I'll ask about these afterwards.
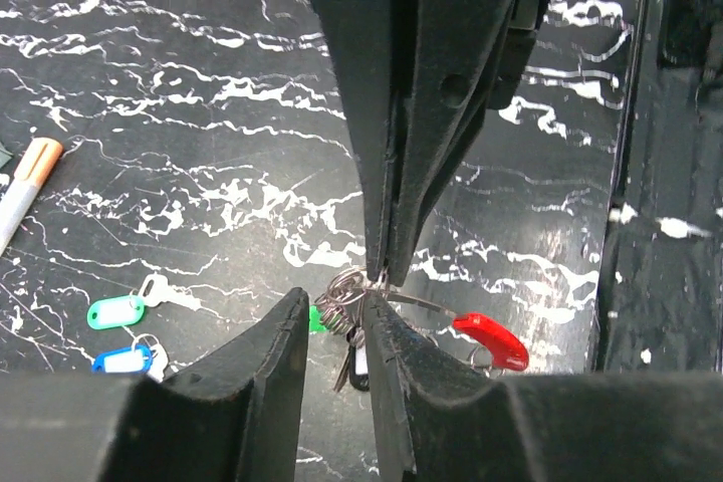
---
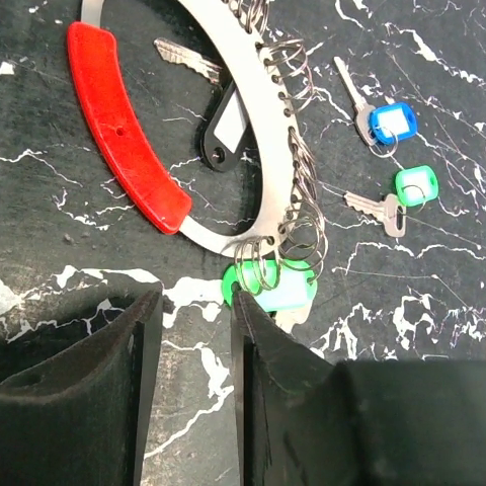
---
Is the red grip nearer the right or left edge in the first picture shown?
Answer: right
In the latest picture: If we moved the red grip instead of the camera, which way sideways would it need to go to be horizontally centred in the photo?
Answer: right
